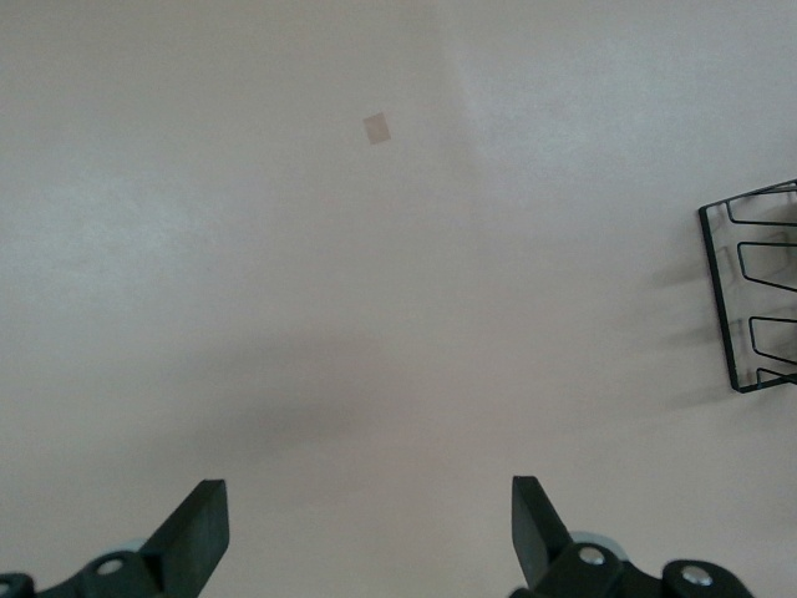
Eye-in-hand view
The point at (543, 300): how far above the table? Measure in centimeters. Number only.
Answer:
0.0
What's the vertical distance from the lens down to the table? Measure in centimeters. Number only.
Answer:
55.5
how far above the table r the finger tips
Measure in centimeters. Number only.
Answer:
40.3
